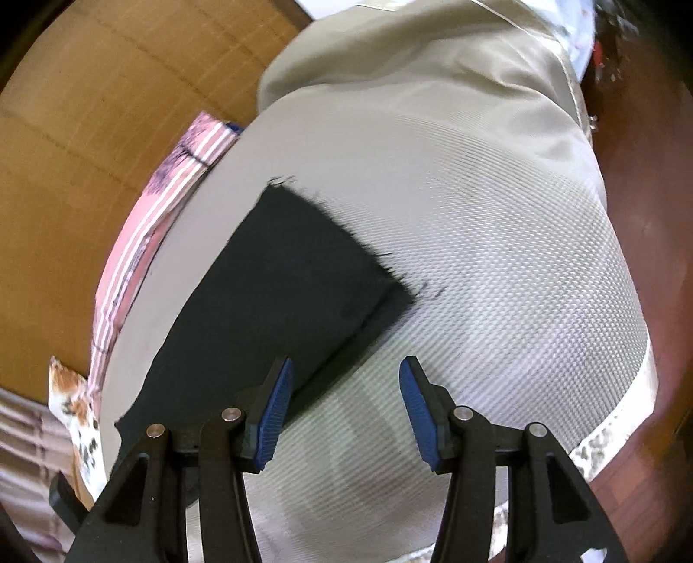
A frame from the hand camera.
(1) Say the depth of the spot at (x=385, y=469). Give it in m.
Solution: about 0.110 m
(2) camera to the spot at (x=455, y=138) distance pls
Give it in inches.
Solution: about 6.4 in
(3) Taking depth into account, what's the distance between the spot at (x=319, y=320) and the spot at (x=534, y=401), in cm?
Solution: about 12.7 cm
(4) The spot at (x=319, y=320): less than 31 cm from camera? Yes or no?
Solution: yes
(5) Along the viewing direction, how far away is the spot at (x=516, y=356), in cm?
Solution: about 9.9 cm
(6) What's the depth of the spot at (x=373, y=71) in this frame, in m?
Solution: about 0.354 m
